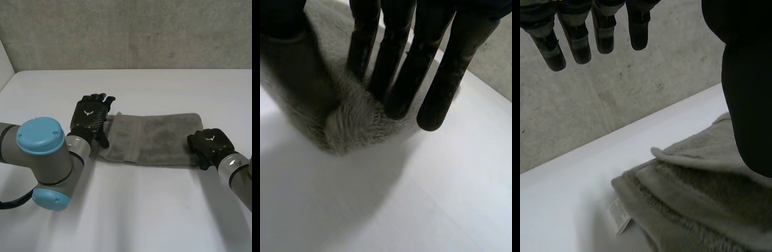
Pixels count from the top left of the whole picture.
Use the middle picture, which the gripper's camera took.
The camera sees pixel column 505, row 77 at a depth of 58.1 cm.
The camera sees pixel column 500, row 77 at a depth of 58.7 cm.
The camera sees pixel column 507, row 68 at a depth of 57.2 cm.
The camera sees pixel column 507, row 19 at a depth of 54.0 cm.
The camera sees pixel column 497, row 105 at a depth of 52.3 cm.
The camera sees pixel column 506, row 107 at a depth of 53.5 cm.
